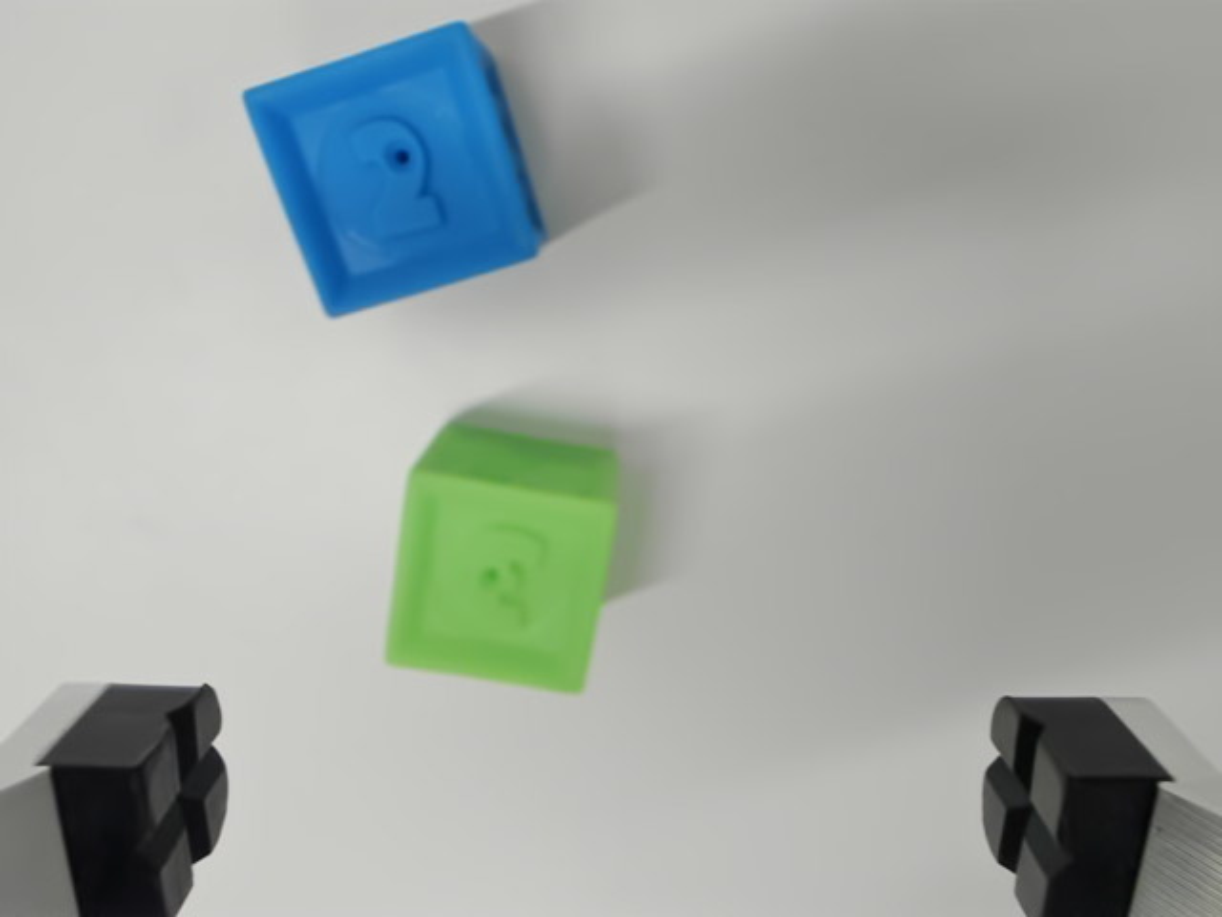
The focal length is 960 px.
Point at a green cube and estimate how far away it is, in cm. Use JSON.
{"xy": [506, 543], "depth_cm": 25.0}
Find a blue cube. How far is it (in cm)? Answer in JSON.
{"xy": [392, 151], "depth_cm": 22.6}
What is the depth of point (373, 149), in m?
0.225
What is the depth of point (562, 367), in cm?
29.0
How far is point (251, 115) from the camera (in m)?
0.222
